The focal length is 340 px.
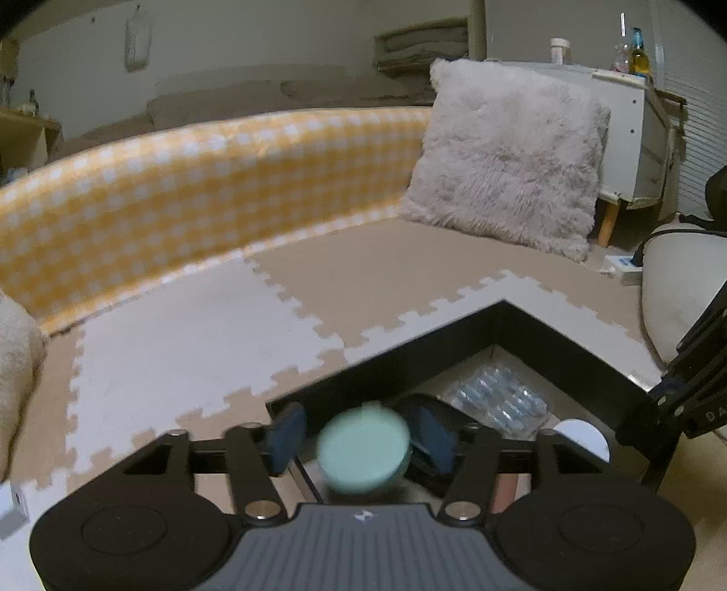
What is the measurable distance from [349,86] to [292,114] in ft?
5.253

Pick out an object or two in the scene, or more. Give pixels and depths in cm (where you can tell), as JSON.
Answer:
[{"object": "yellow checked bolster", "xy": [182, 191], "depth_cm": 38.8}, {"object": "white block", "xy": [9, 505]}, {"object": "round mint-green case", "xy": [364, 450]}]

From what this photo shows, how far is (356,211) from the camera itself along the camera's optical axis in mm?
608

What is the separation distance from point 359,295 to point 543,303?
0.231 metres

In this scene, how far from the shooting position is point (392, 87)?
1.734 metres

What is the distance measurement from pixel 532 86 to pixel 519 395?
0.549 meters

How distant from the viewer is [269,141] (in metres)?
0.421

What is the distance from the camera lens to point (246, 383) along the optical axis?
0.285 metres

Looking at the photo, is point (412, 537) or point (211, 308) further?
point (211, 308)

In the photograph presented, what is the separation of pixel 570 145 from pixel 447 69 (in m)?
0.295

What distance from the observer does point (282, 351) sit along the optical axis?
1.053 feet

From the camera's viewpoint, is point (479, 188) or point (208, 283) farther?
point (479, 188)

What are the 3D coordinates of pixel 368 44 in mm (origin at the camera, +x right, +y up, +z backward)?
(38, 1922, -1660)

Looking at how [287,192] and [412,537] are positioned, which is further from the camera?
[287,192]

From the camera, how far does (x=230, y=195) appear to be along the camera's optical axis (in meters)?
0.438

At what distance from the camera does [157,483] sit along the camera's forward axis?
0.204 feet

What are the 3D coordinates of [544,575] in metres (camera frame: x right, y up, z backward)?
(0.030, -0.040, -0.038)

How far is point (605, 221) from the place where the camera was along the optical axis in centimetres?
55.5
